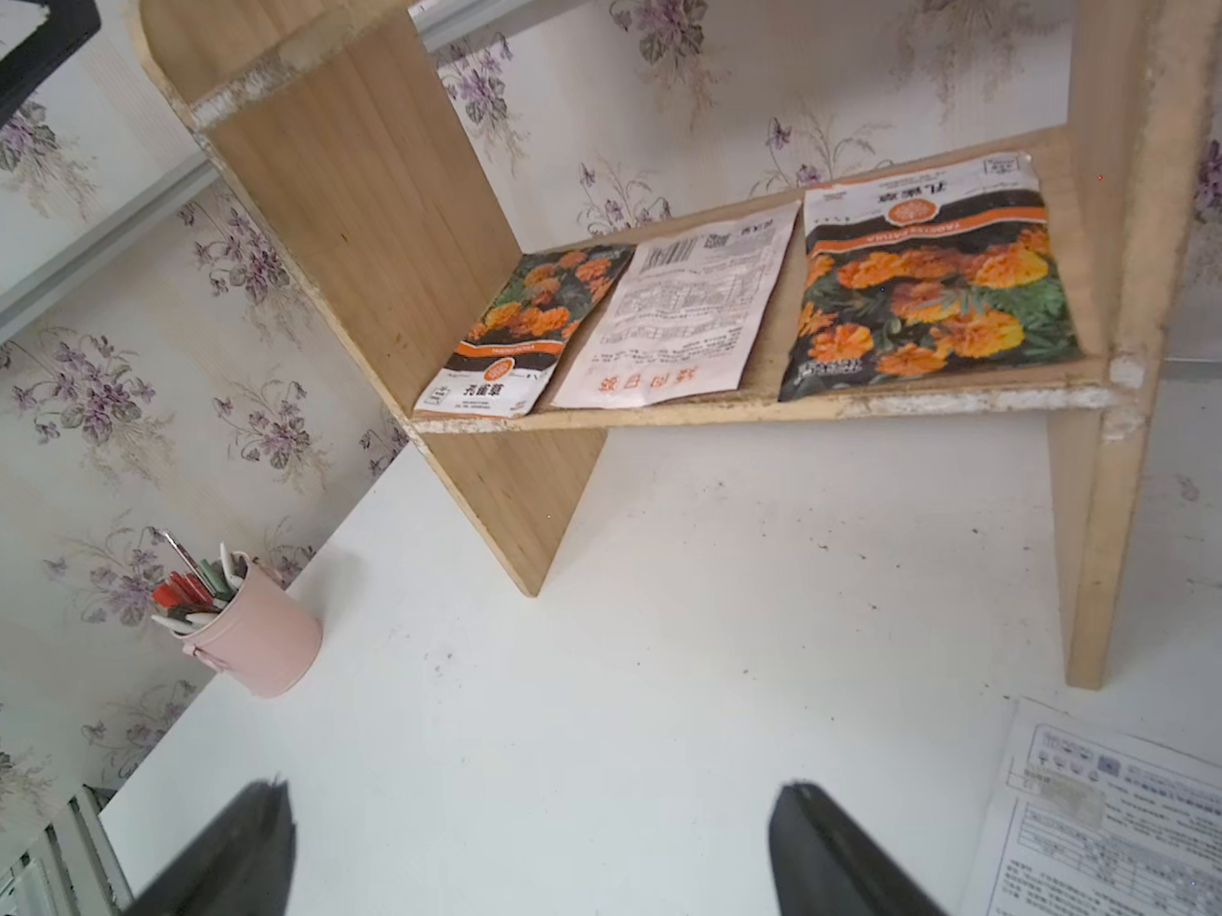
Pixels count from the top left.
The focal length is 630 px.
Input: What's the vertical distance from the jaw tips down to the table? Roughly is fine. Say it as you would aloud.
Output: three hundred thirty-three millimetres
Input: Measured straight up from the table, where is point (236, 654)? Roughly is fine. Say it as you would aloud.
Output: seventy millimetres
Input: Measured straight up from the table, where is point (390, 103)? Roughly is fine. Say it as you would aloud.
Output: three hundred sixty-seven millimetres
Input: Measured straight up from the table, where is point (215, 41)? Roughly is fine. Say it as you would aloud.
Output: four hundred forty-two millimetres
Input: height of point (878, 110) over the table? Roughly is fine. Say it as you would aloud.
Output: one hundred eighty-seven millimetres
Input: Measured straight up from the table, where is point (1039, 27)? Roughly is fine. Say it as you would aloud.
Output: two hundred thirteen millimetres
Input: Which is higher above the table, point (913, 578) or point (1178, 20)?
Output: point (1178, 20)
